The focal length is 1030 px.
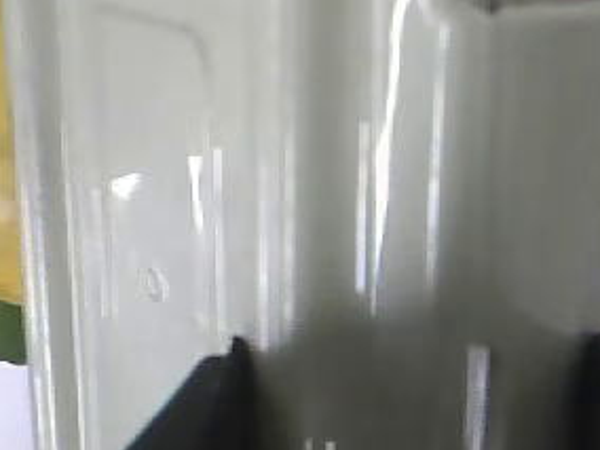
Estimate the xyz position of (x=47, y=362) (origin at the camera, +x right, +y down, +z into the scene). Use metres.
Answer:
(-0.036, 0.020, 0.158)

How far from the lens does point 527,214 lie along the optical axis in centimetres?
9.6

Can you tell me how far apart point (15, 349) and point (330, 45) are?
210 millimetres

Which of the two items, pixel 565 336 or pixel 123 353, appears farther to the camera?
pixel 123 353

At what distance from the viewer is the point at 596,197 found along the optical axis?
10.3cm

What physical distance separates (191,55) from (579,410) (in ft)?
0.186

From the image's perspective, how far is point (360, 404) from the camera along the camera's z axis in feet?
0.341

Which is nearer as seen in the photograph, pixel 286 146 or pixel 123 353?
pixel 286 146

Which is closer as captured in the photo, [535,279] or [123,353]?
[535,279]

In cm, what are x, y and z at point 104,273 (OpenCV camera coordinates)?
(-2.5, 0.6, 14.1)

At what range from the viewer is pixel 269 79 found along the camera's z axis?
10.2 cm

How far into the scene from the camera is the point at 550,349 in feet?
0.339

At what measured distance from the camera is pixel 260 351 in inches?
4.43

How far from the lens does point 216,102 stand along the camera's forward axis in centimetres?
11.2

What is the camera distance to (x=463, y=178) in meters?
0.092

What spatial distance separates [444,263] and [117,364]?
63 mm

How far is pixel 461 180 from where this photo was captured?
93 mm

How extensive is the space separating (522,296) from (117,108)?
0.189 ft

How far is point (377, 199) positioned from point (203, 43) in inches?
1.09

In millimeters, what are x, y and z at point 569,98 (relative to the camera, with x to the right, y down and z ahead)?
(26, -12, 96)
